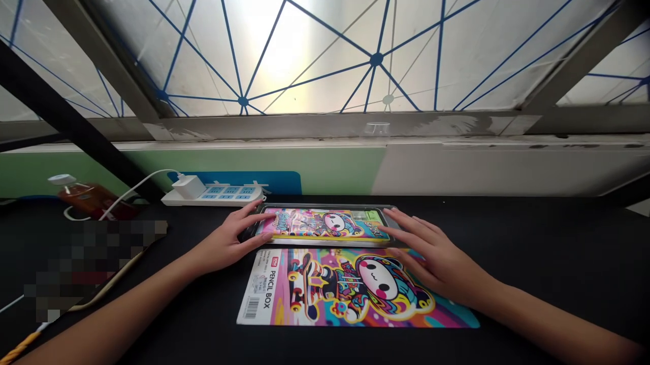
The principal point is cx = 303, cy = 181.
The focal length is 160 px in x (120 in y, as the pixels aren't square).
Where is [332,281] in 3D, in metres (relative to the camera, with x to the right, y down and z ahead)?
(0.042, 0.193, 0.233)

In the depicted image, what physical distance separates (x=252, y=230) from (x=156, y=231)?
226 millimetres

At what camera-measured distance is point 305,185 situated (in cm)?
41.5

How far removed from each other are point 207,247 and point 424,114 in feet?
1.718

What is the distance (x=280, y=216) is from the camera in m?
0.312

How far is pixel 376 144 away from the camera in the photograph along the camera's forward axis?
33.1 centimetres

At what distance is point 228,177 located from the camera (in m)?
0.418

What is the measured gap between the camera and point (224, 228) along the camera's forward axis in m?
0.264

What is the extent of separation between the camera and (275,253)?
10.80 inches

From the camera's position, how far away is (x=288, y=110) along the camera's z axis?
350mm

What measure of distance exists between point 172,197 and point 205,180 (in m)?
0.086

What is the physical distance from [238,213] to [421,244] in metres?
0.288

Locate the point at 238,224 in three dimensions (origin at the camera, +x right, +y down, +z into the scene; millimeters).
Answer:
(-111, 97, 271)

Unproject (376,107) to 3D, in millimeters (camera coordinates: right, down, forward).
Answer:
(155, -207, 342)

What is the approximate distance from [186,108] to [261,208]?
34.0 centimetres

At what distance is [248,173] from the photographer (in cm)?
41.3

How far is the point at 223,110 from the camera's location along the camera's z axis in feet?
1.175
